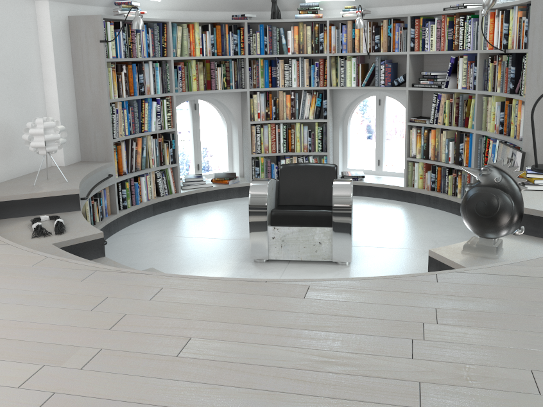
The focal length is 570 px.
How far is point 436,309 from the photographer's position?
7.21 ft

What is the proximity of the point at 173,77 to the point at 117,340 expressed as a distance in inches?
174

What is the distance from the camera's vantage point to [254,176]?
6.81 metres

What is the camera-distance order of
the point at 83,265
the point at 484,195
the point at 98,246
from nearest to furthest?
the point at 83,265
the point at 484,195
the point at 98,246

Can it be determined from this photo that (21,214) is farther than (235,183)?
No

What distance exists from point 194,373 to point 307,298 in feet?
2.17

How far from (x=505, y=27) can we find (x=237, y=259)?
10.1 ft

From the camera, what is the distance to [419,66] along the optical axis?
617cm

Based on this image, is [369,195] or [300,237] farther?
[369,195]

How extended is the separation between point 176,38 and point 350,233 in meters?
3.02

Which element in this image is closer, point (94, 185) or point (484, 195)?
point (484, 195)

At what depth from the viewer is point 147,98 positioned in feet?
19.3

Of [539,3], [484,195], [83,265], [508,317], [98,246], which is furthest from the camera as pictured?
[539,3]

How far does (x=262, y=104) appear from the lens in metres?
6.61

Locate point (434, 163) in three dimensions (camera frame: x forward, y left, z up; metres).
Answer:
(6.01, -1.73, 0.43)

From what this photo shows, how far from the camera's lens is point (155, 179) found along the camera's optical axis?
242 inches

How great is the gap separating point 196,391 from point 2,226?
288cm

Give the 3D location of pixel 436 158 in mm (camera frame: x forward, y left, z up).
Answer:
(6001, -1754, 480)

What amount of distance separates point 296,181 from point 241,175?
222 centimetres

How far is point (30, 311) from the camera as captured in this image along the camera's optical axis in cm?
228

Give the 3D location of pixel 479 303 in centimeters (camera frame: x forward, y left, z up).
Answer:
(224, -81, -39)

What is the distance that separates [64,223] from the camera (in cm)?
408

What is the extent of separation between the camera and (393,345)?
195 centimetres
